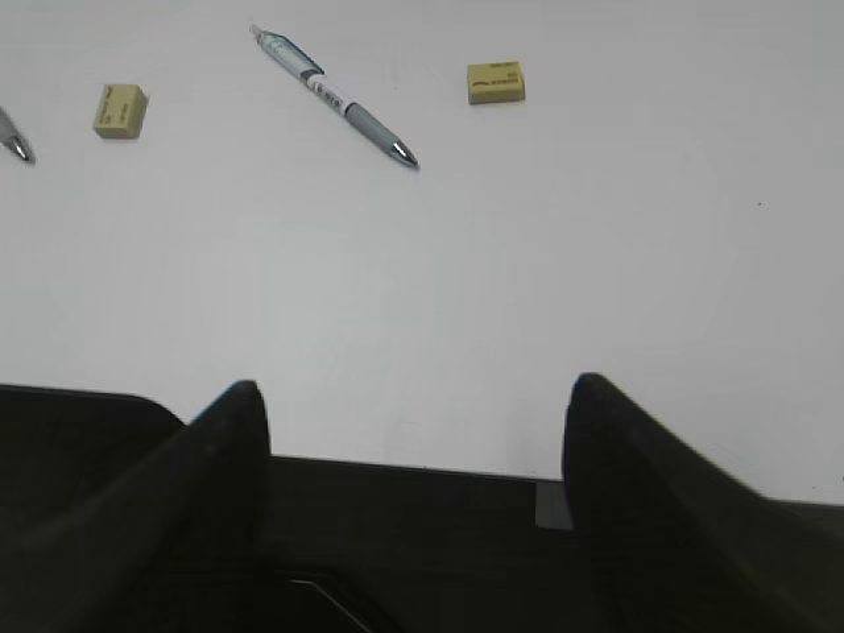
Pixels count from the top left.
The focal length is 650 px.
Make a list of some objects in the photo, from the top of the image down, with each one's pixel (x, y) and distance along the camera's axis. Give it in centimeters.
1. silver pen: [278, 48]; 40.3 cm
2. small beige block: [487, 82]; 38.5 cm
3. small beige block: [120, 114]; 38.5 cm
4. silver pen: [11, 137]; 38.3 cm

